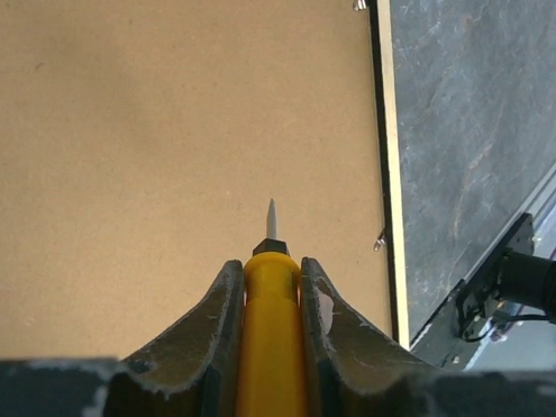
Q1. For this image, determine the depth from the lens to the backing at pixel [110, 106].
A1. The backing at pixel [110, 106] appears at a camera distance of 24.5 cm.

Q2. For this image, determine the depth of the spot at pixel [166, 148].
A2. The spot at pixel [166, 148] appears at a camera distance of 26.9 cm.

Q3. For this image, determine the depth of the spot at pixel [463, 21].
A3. The spot at pixel [463, 21] appears at a camera distance of 47.9 cm.

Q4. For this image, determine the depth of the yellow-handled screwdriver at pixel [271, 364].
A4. The yellow-handled screwdriver at pixel [271, 364] appears at a camera distance of 9.7 cm.

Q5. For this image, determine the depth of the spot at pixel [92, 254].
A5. The spot at pixel [92, 254] appears at a camera distance of 25.1 cm.

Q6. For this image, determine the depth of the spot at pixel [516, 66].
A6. The spot at pixel [516, 66] appears at a camera distance of 57.7 cm.

